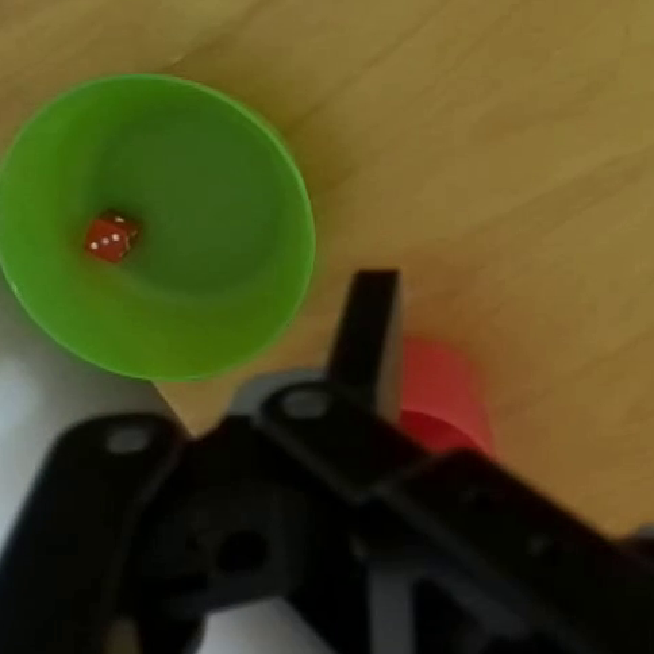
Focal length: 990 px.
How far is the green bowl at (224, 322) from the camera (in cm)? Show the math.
True size ≈ 11.8 cm
Edges: (153, 74), (153, 381)
Size in pixels = 381 − 74 = 307 px
Distance = focal length × true size / size in pixels = 990 × 11.8 / 307 = 38.1 cm
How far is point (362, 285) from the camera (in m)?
0.148
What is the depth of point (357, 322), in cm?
13.7
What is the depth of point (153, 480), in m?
0.101
